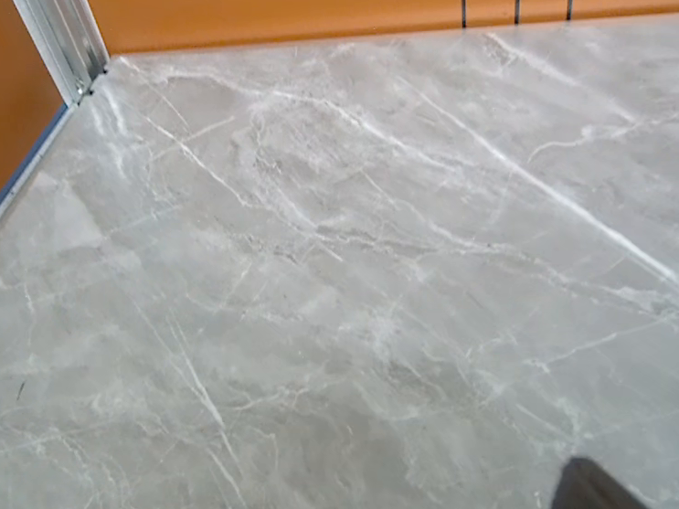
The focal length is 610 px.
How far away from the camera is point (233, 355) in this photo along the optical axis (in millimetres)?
300

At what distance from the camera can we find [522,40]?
421mm

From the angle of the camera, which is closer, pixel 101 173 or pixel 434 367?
pixel 434 367

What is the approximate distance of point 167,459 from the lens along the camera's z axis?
0.272 m

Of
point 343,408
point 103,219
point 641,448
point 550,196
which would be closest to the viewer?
point 641,448

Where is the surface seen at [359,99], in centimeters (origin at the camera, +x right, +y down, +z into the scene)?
(1.2, -9.9, 40.8)

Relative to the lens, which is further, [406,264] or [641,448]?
[406,264]

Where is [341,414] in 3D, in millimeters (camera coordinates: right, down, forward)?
(-2, 61, 276)

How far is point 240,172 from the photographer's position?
380mm

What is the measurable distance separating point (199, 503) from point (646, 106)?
304 mm

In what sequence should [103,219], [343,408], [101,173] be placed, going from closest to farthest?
[343,408] → [103,219] → [101,173]

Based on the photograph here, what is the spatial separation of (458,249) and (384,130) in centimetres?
10.0

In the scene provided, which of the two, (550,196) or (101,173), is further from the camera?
(101,173)

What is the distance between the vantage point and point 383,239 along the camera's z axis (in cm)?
33.1

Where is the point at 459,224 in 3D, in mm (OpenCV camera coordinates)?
(59, -17, 330)

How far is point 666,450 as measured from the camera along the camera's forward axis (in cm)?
25.3

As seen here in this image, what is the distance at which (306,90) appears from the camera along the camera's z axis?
423 millimetres

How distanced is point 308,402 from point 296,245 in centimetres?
8.5

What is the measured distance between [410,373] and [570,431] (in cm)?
6.3

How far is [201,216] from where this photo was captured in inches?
14.19

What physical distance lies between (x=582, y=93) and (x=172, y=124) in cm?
26.8

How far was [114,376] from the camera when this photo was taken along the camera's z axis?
301mm

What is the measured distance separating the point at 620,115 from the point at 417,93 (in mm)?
116
